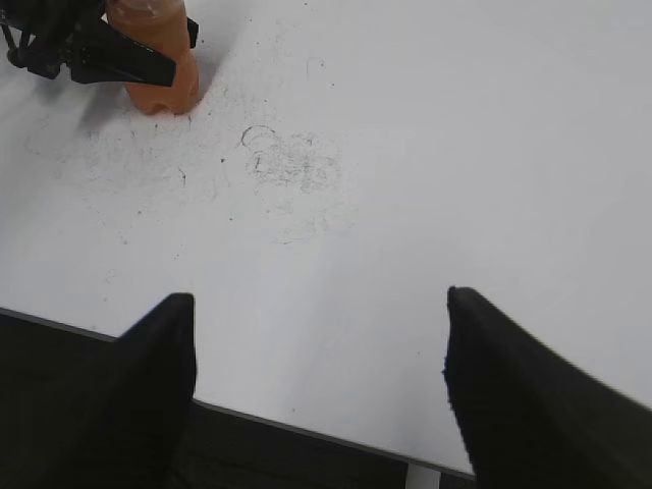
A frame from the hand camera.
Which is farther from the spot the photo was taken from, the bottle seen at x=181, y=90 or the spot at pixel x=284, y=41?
spot at pixel x=284, y=41
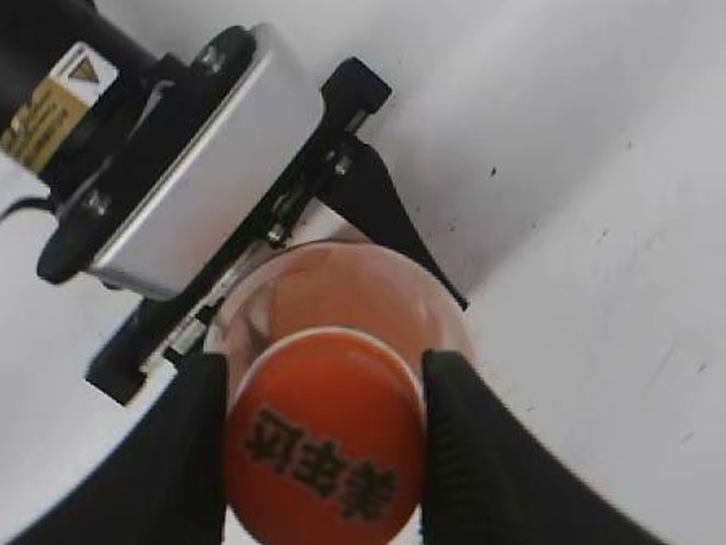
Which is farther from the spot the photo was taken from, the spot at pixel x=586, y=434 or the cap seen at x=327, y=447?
spot at pixel x=586, y=434
